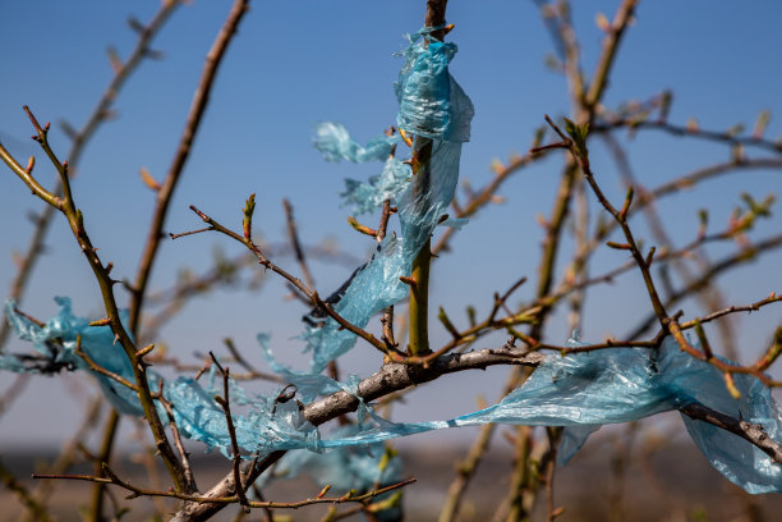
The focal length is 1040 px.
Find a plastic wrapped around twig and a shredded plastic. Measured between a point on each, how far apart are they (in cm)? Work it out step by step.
Plastic wrapped around twig: pixel (432, 92), depth ≈ 41.7 cm
Shredded plastic: pixel (415, 204), depth ≈ 43.0 cm
Offset in the image plane ≈ 4.4 cm
Depth offset = 43.0 - 41.7 = 1.3 cm
Straight-line distance = sqrt(offset in the image plane^2 + depth offset^2) = sqrt(4.4^2 + 1.3^2) = 4.6 cm
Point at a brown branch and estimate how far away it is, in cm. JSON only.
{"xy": [109, 305], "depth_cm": 44.2}
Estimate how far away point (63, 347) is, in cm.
54.2
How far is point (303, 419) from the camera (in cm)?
43.9
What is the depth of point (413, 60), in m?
0.423
